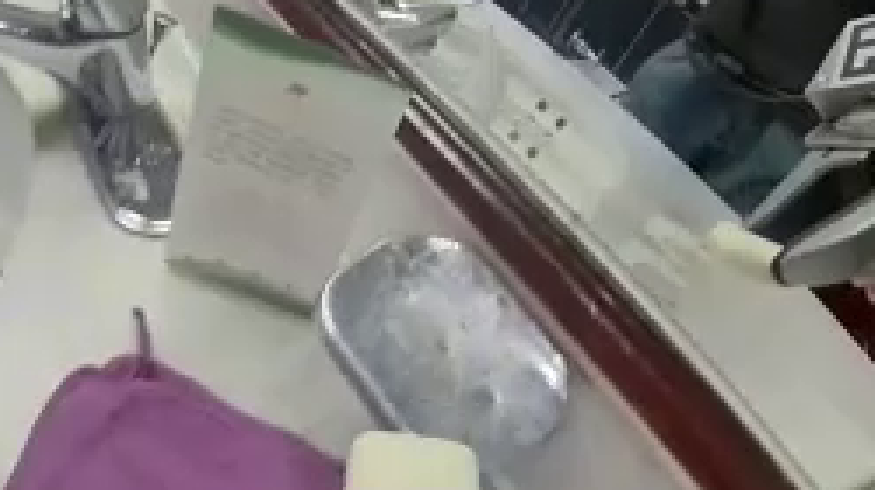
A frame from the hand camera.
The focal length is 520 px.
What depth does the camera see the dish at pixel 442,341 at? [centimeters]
21.3 centimeters
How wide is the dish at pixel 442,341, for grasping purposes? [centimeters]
10.5 centimeters
